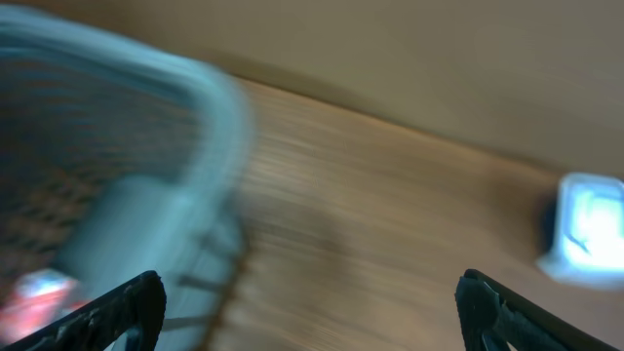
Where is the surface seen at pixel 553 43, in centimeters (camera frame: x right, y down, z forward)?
(26.1, -14.4, 34.0)

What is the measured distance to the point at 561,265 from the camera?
1.366 ft

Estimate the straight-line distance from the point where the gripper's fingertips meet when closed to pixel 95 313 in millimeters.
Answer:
54

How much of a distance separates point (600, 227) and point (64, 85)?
63.9 cm

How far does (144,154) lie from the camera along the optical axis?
0.417 m

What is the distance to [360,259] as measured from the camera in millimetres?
455

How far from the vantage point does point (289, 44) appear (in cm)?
48.3

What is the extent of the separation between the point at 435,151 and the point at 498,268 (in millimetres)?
200

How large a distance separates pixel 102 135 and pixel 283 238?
0.274 m

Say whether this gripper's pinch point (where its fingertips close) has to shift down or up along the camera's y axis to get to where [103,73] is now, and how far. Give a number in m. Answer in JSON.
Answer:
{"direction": "up", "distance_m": 0.124}

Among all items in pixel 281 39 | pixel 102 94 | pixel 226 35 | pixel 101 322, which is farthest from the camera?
pixel 226 35

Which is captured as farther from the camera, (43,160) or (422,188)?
(422,188)

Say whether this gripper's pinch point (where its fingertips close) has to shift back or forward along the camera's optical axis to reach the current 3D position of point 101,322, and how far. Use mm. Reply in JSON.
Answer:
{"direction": "back", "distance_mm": 27}

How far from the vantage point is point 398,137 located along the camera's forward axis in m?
0.540

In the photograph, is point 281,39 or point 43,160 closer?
point 43,160

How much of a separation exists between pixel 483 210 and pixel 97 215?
1.876 feet

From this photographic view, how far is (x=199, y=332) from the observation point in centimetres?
40.7

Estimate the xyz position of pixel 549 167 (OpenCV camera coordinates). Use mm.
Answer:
(387, -15, 512)

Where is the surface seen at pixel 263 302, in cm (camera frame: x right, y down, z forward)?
(-6.7, 17.3, 43.0)

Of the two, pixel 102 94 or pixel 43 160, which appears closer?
pixel 102 94

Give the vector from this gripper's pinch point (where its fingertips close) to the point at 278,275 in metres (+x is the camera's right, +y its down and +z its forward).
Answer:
(-0.048, 0.106, 0.351)

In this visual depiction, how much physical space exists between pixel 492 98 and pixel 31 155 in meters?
0.578

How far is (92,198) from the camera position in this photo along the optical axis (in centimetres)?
44.4

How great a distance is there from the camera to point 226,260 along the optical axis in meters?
0.446

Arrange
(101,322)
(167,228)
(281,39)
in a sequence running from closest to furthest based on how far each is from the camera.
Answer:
(101,322) < (167,228) < (281,39)

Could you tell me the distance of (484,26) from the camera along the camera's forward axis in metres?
0.351

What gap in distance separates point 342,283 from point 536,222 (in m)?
0.311
